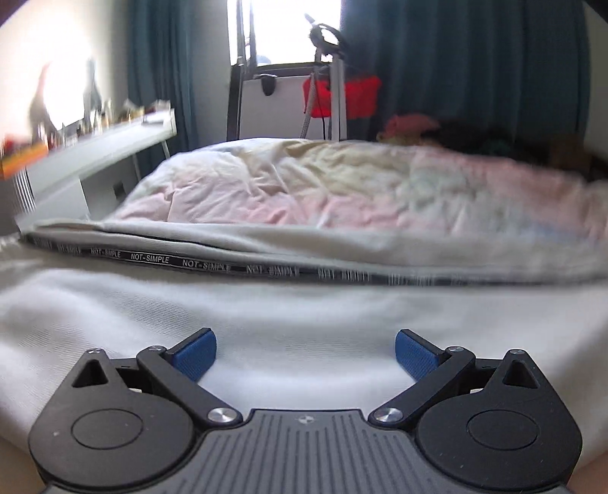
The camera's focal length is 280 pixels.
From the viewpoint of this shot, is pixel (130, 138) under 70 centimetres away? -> no
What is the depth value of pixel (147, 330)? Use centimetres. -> It's about 15 centimetres away.
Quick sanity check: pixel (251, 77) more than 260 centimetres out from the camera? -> no
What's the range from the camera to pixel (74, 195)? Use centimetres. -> Close to 82 centimetres.
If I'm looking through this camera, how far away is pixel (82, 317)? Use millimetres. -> 139 millimetres from the camera.
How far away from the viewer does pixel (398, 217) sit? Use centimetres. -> 33 centimetres.
